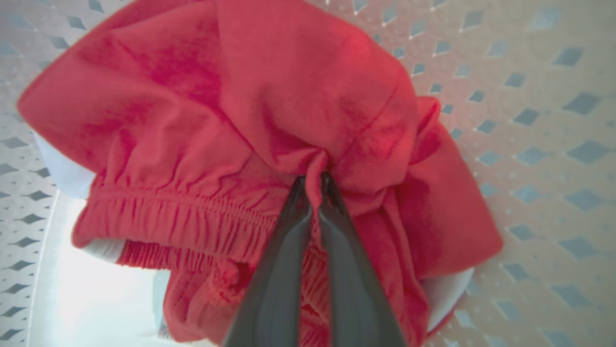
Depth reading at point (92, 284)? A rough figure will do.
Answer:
Roughly 13 centimetres.
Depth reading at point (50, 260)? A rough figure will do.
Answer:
Roughly 12 centimetres.
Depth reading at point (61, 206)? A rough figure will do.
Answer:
Roughly 12 centimetres.
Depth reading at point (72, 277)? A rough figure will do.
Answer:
Roughly 13 centimetres.
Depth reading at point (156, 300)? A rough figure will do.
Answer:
Roughly 14 centimetres.
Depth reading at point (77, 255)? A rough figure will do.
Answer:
Roughly 13 centimetres.
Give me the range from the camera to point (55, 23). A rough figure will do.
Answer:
The camera is 9 centimetres from point (55, 23).
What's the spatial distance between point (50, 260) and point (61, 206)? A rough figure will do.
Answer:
Just about 3 centimetres.
